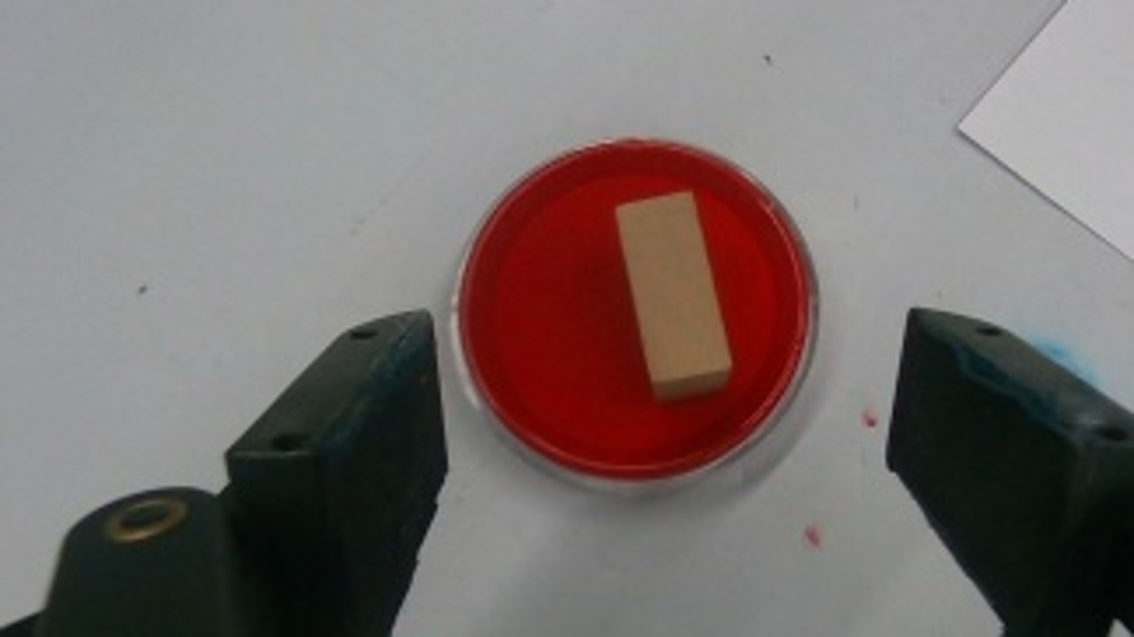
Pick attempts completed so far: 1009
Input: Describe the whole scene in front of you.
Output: A round, clear-rimmed dish with a bright red inside sits on a pale surface, and a light tan rectangular block lies in it. My two dark gripper fingers reach in from the lower left and lower right. A white, paper-like sheet shows at the upper right, and there are a few small red marks and a blue smudge on the surface.
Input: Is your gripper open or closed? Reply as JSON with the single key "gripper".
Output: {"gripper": "open"}
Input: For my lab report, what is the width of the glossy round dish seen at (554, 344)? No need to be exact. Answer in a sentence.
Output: It measures about 8 centimetres.
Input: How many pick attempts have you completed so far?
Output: I have completed 1009 pick attempts so far.
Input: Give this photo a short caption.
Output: Wooden block in a red dish
